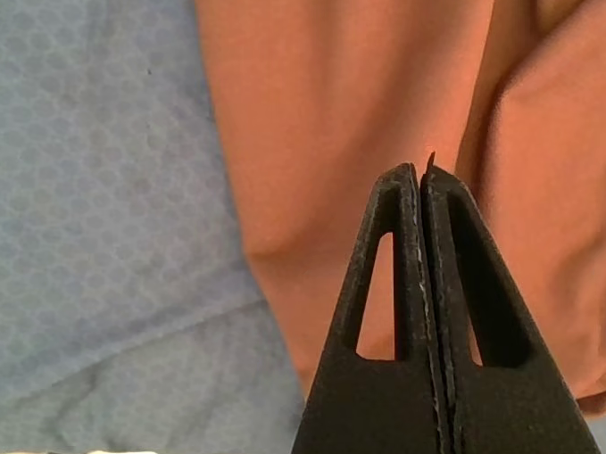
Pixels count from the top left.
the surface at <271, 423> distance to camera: 28.9 centimeters.
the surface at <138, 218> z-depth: 23.4 centimeters.
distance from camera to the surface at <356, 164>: 23.4 centimeters.
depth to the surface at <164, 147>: 23.1 centimeters.
